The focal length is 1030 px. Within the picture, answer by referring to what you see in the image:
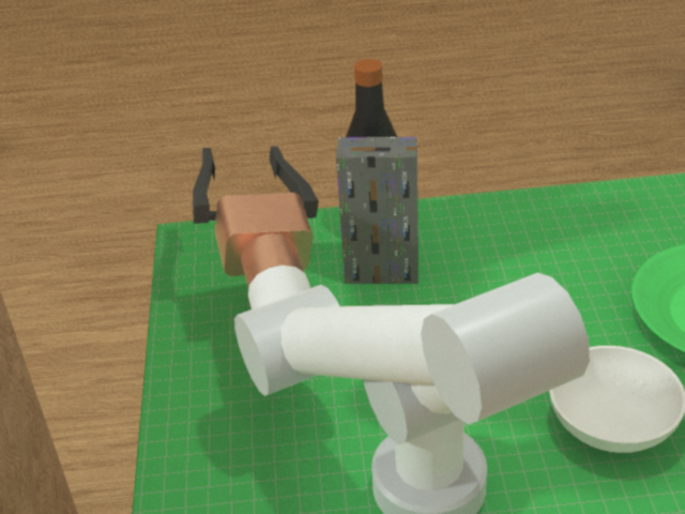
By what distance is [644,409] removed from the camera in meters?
0.99

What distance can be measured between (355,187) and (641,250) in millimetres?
354

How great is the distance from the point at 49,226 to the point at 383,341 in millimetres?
1887

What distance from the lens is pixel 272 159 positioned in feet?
3.81

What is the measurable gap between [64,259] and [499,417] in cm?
161.4

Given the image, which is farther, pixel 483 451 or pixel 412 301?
pixel 412 301

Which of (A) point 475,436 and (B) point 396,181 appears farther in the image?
(B) point 396,181

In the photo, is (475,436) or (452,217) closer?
(475,436)

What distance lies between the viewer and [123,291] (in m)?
2.29

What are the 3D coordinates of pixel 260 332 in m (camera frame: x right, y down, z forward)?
(-0.073, 0.067, 0.911)

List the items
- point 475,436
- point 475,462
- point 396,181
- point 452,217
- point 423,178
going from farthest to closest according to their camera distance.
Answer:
point 423,178 > point 452,217 > point 396,181 > point 475,436 > point 475,462

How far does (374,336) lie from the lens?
78.7cm

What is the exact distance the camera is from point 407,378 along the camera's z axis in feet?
2.52

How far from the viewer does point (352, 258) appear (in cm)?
114.8

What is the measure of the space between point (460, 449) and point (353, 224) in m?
0.32

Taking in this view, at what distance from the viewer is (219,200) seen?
105.6cm

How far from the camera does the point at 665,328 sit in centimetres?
106.8

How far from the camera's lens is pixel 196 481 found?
96.3 cm

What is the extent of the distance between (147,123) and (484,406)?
2330 millimetres

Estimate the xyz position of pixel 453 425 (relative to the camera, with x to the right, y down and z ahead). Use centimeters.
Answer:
(9.2, 14.0, 85.4)

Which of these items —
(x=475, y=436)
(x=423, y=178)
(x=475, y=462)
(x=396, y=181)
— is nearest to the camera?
(x=475, y=462)

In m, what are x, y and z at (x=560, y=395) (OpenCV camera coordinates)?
(0.211, 0.134, 0.995)

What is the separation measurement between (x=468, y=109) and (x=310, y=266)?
5.619ft
